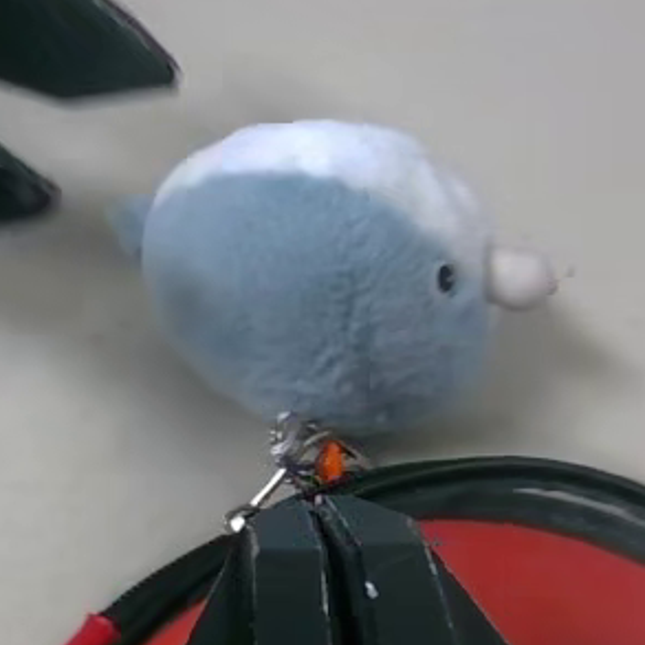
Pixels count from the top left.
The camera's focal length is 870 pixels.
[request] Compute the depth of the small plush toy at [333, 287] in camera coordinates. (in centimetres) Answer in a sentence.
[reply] Seen from the camera, the small plush toy at [333, 287] lies at a depth of 17.1 centimetres.
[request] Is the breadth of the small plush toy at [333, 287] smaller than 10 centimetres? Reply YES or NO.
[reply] YES
